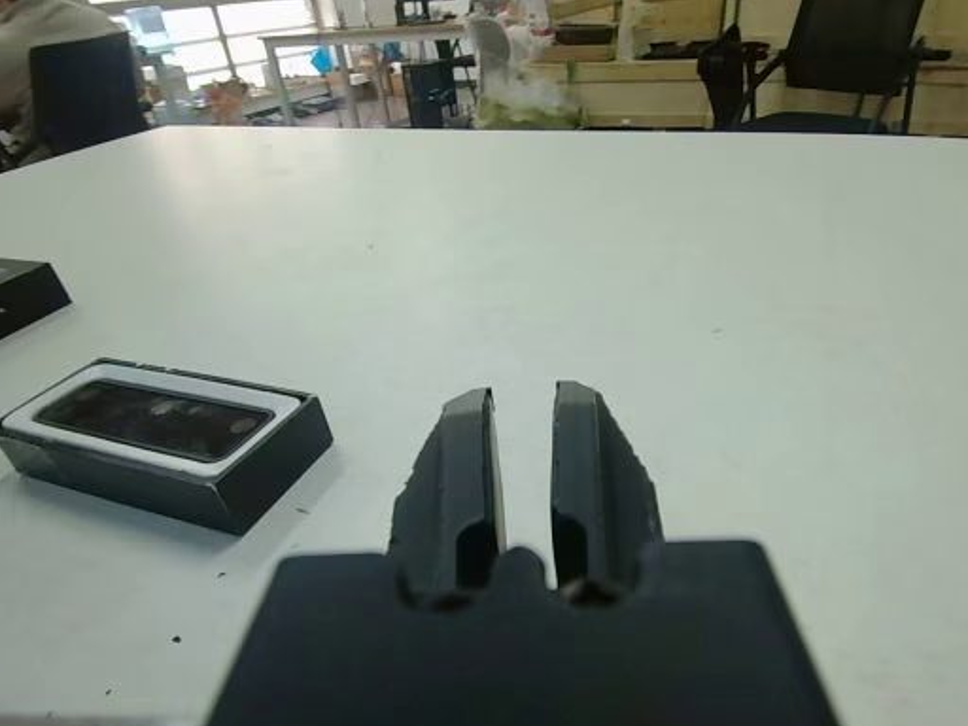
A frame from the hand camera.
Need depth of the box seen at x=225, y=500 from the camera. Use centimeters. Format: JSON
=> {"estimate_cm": 16.7}
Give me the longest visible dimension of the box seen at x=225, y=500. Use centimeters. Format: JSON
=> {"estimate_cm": 11.1}
